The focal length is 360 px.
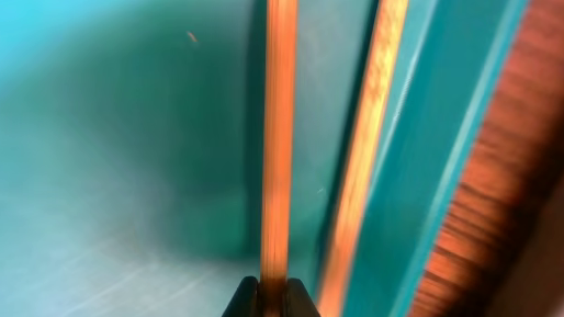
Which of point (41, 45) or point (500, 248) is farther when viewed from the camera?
point (500, 248)

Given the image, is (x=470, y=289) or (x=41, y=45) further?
(x=470, y=289)

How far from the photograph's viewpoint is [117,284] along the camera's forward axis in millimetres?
106

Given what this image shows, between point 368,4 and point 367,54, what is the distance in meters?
0.01

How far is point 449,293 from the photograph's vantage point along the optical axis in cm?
12.5

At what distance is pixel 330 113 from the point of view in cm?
10.5

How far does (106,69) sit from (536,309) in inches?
5.39

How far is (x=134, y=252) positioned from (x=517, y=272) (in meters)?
0.13

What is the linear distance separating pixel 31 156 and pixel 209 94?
52 millimetres

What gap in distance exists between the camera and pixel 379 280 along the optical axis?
110mm

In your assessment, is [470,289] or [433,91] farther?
[470,289]

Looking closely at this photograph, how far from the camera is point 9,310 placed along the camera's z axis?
0.10 metres

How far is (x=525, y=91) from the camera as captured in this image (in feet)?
0.37

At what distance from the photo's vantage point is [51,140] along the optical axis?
95 millimetres

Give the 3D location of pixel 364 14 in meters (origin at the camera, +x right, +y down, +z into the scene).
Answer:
(0.023, -0.040, 0.101)

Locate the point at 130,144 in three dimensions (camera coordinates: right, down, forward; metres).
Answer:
(-0.042, -0.004, 0.098)

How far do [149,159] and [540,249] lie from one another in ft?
0.41

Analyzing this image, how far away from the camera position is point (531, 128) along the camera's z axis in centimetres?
11.7

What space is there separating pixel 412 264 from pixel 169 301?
0.07 metres

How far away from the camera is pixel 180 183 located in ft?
0.34

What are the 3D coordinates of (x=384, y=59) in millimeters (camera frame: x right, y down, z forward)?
(28, -27, 100)
